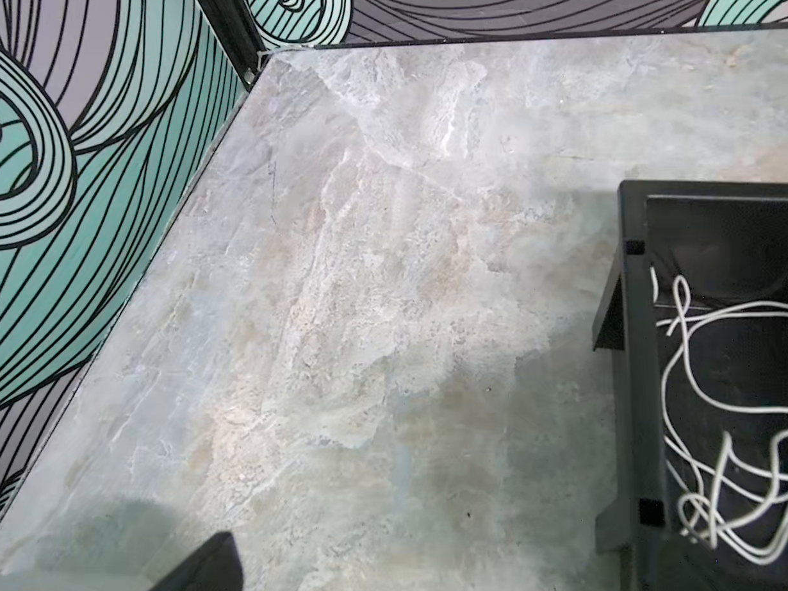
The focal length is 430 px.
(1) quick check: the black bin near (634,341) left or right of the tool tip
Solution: right
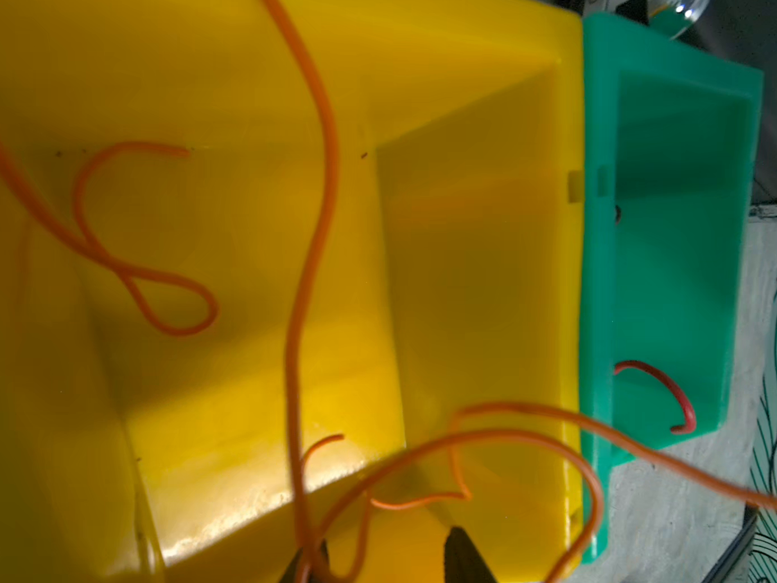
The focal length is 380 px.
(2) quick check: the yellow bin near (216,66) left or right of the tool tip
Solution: left
